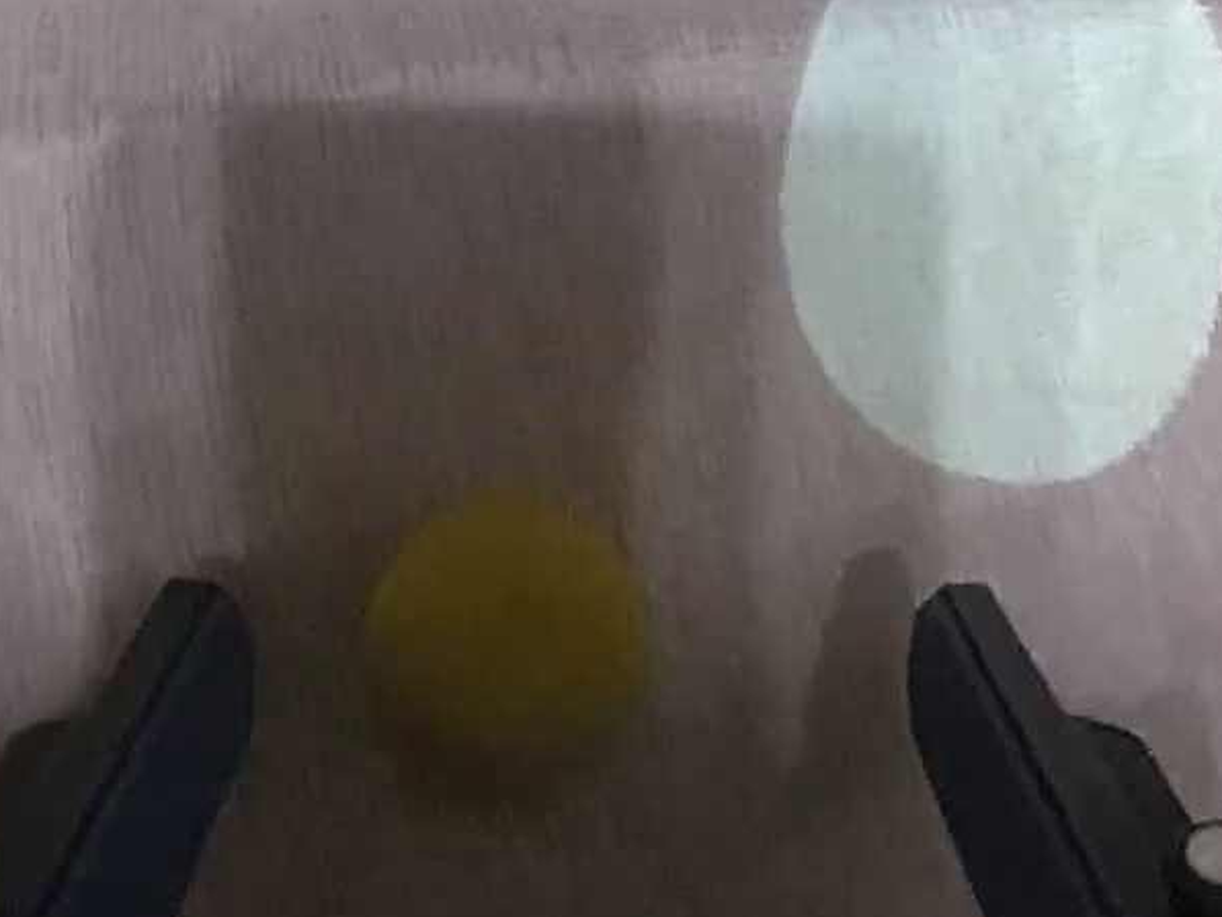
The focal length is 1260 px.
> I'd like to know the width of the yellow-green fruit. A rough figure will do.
About 25 millimeters.
